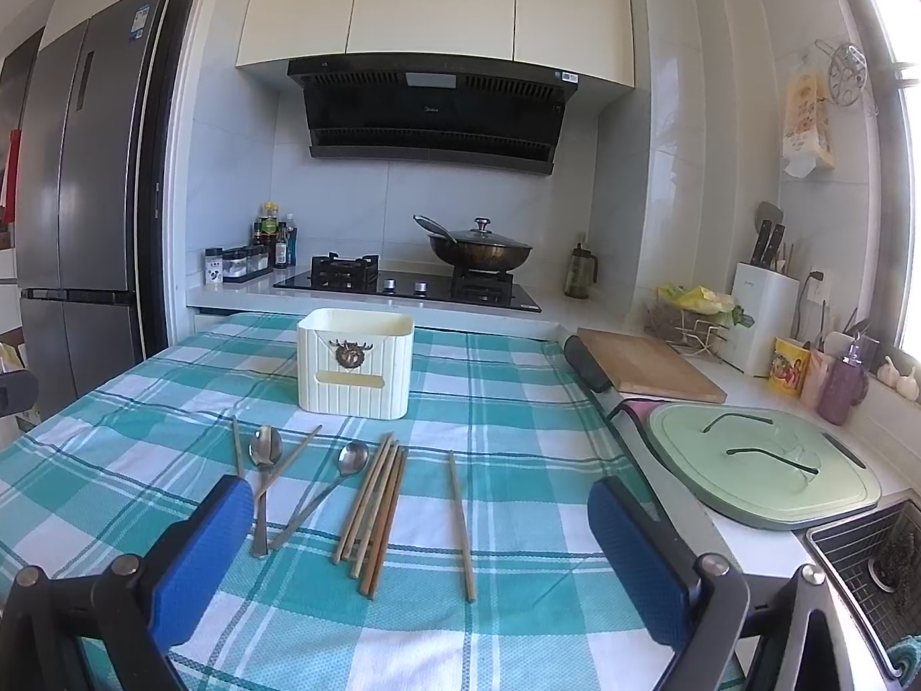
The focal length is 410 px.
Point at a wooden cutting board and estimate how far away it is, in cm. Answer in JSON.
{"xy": [641, 366], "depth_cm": 63.1}
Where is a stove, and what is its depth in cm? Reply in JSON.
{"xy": [335, 273], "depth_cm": 121.9}
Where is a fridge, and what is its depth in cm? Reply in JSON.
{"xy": [81, 252], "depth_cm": 96.2}
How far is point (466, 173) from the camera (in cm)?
139.4
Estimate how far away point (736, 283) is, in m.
0.745
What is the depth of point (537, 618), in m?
0.269
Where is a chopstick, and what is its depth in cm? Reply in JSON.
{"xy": [453, 471], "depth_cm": 46.3}
